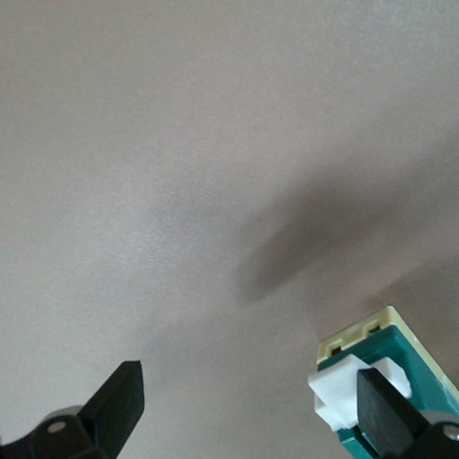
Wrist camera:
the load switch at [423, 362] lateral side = right
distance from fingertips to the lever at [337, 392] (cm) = 4
